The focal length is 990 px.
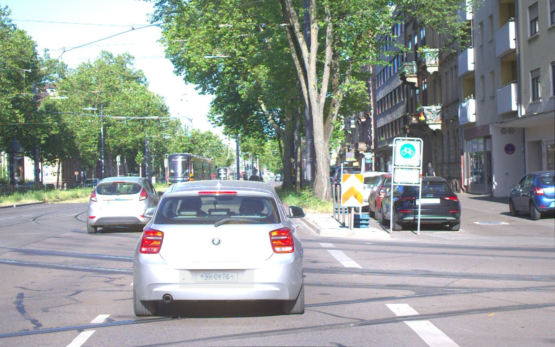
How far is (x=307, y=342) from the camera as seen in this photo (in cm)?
879

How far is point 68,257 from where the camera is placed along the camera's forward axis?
697 inches

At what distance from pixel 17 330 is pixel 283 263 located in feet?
8.80

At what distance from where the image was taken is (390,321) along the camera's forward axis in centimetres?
980

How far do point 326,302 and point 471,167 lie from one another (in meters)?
47.3

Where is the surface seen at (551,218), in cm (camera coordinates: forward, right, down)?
(3182, 886, 154)

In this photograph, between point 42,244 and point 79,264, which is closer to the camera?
point 79,264

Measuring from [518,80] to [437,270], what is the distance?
34655 mm

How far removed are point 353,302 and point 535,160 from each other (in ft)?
111

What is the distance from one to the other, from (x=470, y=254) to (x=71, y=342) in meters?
10.4

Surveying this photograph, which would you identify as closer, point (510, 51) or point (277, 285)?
point (277, 285)

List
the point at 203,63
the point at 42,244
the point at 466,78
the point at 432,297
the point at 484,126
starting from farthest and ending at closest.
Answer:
the point at 203,63, the point at 466,78, the point at 484,126, the point at 42,244, the point at 432,297

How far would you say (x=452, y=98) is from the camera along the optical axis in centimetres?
6402

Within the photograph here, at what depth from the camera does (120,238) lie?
22.7 m

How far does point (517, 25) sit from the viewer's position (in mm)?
44583

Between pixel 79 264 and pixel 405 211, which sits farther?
pixel 405 211

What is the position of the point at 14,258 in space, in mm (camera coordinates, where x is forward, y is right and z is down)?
(17865, -4709, 1576)

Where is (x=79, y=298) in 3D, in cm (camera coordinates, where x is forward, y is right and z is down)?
(1190, -235, 154)

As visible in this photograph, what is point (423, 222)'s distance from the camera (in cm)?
2600

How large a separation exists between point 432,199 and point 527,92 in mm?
20386

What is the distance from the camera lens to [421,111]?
79.2 metres

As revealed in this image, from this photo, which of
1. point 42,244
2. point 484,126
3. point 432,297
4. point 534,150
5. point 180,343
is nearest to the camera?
point 180,343

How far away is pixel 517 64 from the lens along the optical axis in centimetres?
4772
